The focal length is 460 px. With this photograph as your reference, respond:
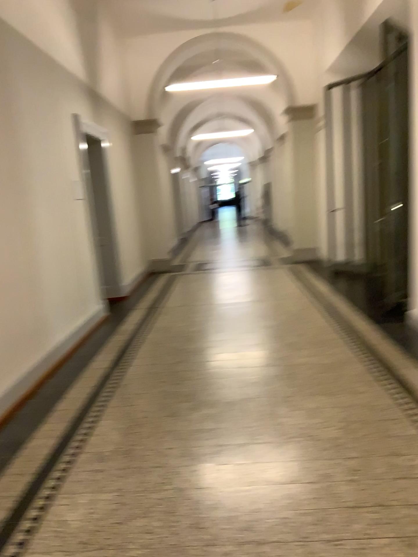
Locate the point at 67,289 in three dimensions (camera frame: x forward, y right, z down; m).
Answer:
(4.73, -1.45, 0.13)

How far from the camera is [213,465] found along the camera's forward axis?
2504 millimetres

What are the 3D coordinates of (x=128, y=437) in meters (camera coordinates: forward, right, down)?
(2.89, -0.51, 1.00)

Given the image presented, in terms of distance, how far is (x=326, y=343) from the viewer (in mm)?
4355

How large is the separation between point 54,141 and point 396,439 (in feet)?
13.2

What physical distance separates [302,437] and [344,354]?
1483 mm

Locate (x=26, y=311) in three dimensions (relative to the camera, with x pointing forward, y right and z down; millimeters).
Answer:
(3807, -1505, 281)

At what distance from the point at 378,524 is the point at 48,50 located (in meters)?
4.96

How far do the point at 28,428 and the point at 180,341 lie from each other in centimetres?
187

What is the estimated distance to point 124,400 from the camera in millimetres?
3438

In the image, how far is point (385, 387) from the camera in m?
3.35

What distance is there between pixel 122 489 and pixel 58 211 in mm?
3026

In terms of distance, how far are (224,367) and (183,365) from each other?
38cm

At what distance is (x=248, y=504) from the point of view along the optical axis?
2182mm

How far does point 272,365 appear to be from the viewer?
3910 mm

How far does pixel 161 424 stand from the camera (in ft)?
9.91

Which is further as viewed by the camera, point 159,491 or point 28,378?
point 28,378

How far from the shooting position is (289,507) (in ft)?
7.03

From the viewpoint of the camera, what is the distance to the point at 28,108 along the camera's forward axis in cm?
414
